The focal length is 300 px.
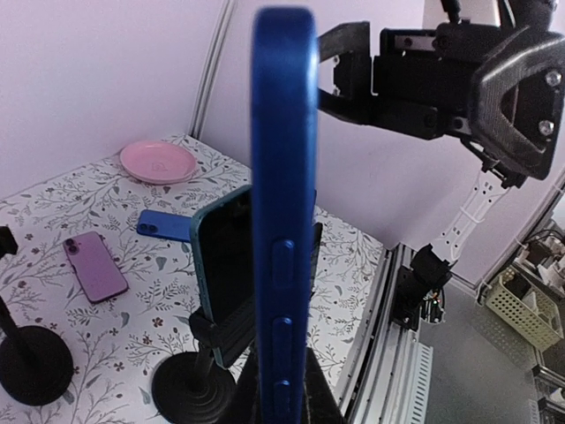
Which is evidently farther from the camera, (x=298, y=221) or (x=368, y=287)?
(x=368, y=287)

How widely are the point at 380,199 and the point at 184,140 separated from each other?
1.991ft

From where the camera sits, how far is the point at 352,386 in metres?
0.411

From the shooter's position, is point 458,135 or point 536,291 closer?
point 458,135

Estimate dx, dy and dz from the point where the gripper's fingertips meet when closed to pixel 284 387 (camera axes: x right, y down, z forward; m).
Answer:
(0.001, -0.010, -0.031)

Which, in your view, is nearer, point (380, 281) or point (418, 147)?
point (380, 281)

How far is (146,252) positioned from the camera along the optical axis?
49.6 centimetres

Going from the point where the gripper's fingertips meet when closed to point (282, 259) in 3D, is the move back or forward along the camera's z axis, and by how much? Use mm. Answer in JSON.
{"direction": "back", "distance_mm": 46}

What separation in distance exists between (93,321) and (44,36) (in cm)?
49.5

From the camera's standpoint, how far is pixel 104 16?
1.489ft

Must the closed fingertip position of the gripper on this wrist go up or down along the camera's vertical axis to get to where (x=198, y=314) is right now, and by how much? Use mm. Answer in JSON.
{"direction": "down", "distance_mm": 26}

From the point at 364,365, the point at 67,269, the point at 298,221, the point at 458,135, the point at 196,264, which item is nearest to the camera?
the point at 298,221

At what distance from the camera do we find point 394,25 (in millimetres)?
595

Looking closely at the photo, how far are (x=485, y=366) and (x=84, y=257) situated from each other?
0.843m

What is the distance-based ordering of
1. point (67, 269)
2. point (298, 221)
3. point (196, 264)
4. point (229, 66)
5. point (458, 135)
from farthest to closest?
point (229, 66), point (67, 269), point (196, 264), point (458, 135), point (298, 221)

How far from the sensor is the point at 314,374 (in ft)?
0.241

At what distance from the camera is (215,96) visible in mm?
888

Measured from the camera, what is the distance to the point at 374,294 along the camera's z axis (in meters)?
0.608

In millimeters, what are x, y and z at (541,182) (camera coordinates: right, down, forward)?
(675, -66, 570)

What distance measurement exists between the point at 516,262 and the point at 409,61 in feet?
4.173

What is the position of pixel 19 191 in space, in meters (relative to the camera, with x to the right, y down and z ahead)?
(-0.549, -0.035, 0.473)

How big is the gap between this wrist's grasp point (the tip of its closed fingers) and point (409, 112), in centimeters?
14.6

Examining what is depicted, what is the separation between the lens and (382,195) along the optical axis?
0.782 meters

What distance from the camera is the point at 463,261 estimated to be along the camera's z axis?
744 mm

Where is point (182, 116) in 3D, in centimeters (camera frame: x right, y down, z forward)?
(-30.2, -28.6, 87.7)

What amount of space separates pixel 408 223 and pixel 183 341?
25.47 inches

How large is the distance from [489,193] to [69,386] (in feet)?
2.276
